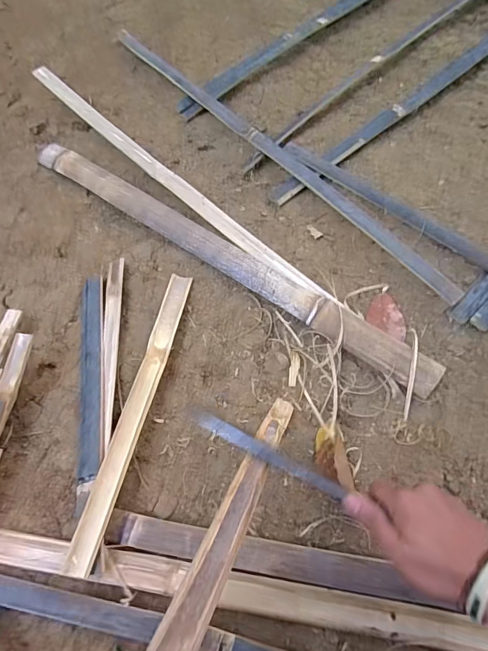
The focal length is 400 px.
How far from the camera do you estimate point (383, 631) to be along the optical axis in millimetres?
415

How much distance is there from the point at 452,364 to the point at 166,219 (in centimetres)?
47.9

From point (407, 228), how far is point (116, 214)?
0.49 meters

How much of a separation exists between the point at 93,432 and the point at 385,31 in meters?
1.02

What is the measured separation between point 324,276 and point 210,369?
225 millimetres

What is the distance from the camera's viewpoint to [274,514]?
0.48 m

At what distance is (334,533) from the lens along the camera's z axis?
47.3 cm

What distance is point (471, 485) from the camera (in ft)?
1.60

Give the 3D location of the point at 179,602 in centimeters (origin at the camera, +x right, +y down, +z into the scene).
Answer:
(-4.3, 18.4, 26.5)

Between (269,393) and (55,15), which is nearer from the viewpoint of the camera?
(269,393)

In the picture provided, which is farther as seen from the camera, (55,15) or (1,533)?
(55,15)

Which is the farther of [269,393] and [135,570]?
[269,393]

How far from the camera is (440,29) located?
0.88 meters

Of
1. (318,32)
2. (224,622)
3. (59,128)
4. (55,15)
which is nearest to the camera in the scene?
(224,622)

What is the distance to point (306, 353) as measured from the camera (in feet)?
1.84

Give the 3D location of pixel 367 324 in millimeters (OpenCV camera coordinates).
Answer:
(173, -2, 558)

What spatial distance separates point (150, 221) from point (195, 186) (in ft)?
0.37

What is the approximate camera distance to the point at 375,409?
0.53 metres

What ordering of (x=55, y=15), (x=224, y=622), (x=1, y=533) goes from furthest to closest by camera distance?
(x=55, y=15) → (x=1, y=533) → (x=224, y=622)

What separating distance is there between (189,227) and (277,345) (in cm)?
24.0

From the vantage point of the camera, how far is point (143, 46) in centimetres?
86.1

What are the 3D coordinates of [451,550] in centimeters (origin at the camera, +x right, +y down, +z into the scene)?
(17.3, 18.8, 33.5)

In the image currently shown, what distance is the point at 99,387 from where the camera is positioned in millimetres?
539
